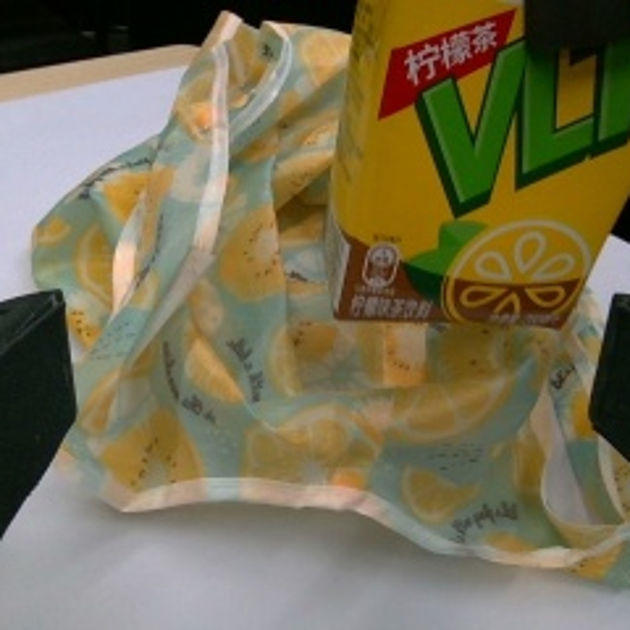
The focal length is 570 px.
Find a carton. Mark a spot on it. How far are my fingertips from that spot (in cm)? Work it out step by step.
Where the fingertips would meet: at (348, 347), depth ~ 11.2 cm
Carton: at (500, 135), depth ~ 12.1 cm
Forward = object depth - fingertip depth = 12.1 - 11.2 = 0.9 cm
Right of the fingertips ~ 3.3 cm
Down from the fingertips ~ -4.5 cm
Distance = sqrt(forward**2 + right**2 + down**2) = sqrt(0.9**2 + 3.3**2 + (-4.5)**2) = 5.7 cm
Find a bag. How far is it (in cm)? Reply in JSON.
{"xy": [261, 402], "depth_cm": 17.9}
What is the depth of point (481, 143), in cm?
12.2
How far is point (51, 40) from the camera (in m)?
1.01
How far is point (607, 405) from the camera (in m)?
0.09
